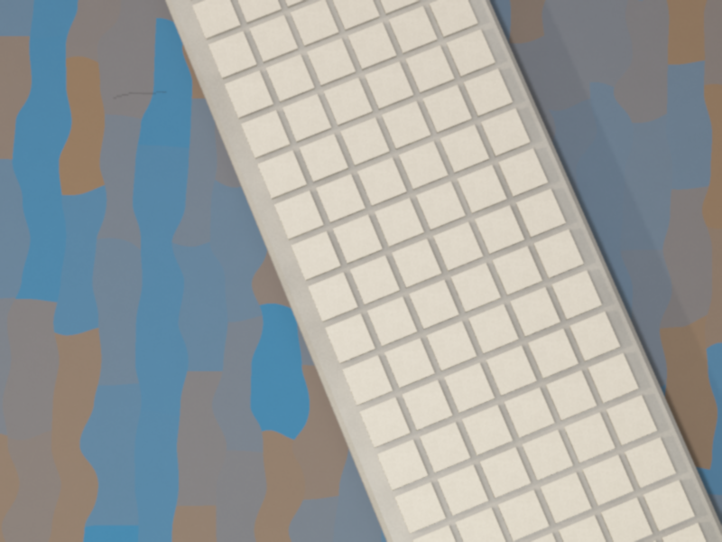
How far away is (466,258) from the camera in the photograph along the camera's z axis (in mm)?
815

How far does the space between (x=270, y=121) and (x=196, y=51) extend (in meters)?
0.04

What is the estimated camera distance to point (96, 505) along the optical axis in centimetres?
81.2

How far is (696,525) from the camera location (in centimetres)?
79.5

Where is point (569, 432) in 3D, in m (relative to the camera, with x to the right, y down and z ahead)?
(0.086, 0.067, 0.802)

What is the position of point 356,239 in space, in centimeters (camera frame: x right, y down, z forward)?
(-0.2, -1.3, 81.6)

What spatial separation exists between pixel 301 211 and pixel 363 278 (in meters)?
0.04

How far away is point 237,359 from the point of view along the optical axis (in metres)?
0.82

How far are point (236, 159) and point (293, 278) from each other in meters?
0.06

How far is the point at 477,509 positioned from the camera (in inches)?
31.45

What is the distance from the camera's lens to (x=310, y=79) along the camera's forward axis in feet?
2.72

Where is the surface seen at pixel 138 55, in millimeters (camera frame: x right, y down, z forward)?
(-97, -94, 848)

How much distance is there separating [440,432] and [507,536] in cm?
5.1

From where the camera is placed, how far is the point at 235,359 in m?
0.82

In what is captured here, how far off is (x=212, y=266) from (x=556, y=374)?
0.505 ft

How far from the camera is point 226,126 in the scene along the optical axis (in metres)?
0.83

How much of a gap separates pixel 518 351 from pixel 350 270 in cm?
7.8

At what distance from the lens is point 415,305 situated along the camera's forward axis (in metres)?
0.81
